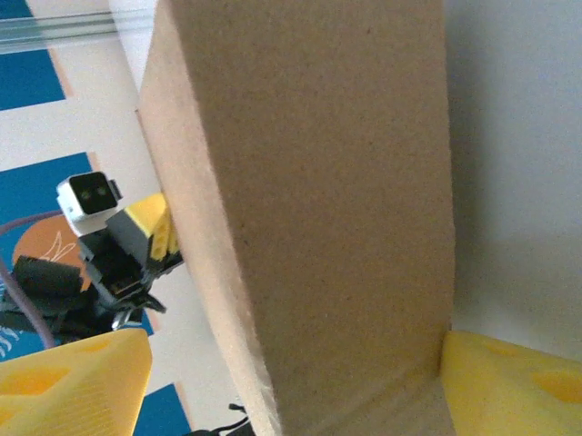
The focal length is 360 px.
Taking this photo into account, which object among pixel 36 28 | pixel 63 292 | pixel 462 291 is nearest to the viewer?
pixel 462 291

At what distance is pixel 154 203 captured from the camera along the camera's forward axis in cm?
31.2

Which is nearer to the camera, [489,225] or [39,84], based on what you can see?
[489,225]

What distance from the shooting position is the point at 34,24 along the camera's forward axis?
26.07 inches

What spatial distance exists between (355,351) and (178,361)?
0.834m

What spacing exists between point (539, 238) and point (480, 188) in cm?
1.7

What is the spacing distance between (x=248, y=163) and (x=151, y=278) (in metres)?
0.326

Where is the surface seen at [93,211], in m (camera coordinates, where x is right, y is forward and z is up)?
(-0.192, 0.348, 0.007)

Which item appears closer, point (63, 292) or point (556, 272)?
point (556, 272)

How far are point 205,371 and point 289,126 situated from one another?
2.905ft

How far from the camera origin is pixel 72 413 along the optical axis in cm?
6.3

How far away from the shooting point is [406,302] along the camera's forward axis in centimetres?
7.9

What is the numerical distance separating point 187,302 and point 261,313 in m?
0.800

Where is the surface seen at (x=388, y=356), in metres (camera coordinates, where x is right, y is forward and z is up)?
(0.023, 0.080, -0.031)

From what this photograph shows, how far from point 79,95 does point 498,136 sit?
82.3cm

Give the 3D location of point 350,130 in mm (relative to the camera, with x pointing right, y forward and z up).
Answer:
(11, 62, 15)

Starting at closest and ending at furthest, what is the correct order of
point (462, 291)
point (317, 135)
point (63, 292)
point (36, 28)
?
1. point (317, 135)
2. point (462, 291)
3. point (63, 292)
4. point (36, 28)

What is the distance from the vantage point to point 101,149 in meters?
0.734

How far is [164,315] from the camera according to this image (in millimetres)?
791

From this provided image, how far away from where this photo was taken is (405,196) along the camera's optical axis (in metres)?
0.072

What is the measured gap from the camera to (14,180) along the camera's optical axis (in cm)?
67.5

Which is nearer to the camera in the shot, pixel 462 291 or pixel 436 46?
pixel 436 46

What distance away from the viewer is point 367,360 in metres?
0.078
